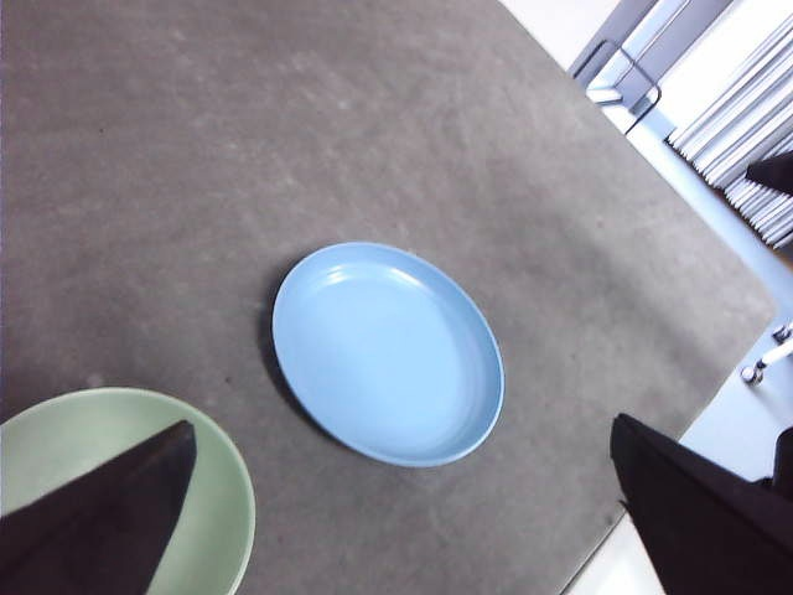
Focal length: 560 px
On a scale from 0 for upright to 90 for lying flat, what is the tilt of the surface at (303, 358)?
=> 78 deg
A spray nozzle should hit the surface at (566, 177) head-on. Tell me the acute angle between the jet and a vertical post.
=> 0 deg
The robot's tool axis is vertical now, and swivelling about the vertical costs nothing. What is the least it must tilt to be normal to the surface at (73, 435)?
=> 61 deg
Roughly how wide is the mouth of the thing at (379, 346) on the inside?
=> 19.0 cm
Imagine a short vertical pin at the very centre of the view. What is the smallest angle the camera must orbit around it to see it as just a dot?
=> 45 deg
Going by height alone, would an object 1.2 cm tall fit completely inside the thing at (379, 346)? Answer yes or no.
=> Yes
